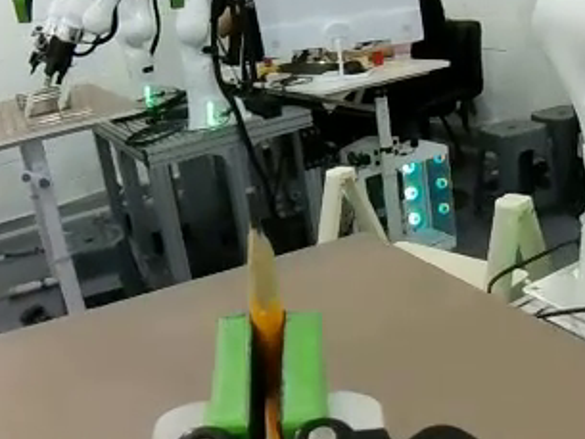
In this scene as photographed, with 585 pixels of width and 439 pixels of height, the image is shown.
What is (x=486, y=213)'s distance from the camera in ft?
11.315

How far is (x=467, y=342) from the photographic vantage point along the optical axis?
565 mm

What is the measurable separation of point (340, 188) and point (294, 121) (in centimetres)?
129.6

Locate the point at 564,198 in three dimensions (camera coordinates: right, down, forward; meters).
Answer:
(1.282, -0.086, 3.112)

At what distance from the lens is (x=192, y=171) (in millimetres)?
3033

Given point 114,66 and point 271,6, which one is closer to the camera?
point 271,6

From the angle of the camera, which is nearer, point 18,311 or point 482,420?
point 482,420

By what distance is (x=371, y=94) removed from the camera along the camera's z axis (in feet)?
9.363

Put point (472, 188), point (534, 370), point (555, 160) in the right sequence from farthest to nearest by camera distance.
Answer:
1. point (472, 188)
2. point (555, 160)
3. point (534, 370)

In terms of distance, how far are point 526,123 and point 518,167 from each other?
22.6 centimetres

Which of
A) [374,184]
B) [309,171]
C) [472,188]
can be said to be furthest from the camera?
[472,188]

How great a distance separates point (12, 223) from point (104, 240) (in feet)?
5.875

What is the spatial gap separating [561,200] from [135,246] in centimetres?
193.8

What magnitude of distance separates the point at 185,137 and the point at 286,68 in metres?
0.820

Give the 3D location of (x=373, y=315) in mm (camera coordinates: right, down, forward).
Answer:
(75, 89, 638)

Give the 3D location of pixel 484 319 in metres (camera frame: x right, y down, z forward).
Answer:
(0.169, 0.089, 0.595)

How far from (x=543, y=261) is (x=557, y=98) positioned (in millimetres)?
2635

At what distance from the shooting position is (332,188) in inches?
50.04

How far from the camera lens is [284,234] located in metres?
2.826

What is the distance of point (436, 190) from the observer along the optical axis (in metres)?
3.125

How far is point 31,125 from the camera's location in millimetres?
2210

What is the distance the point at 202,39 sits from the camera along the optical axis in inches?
94.06

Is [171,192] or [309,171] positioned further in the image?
[309,171]
